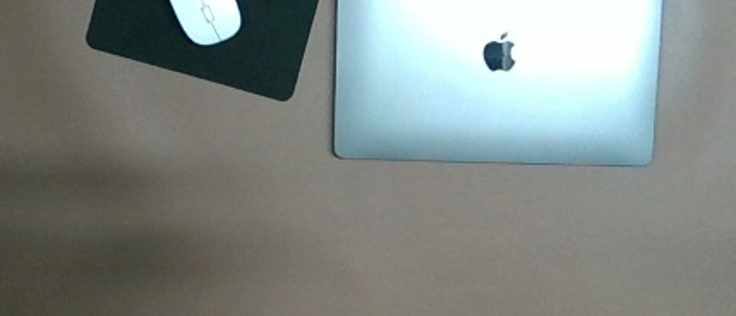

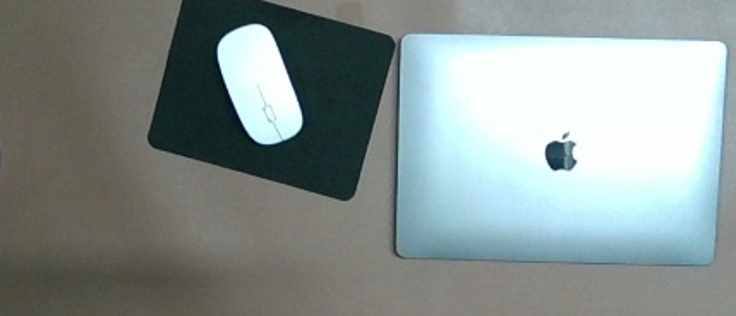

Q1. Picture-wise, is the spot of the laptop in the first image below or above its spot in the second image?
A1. Above.

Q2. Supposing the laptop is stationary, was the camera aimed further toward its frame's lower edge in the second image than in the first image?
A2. No.

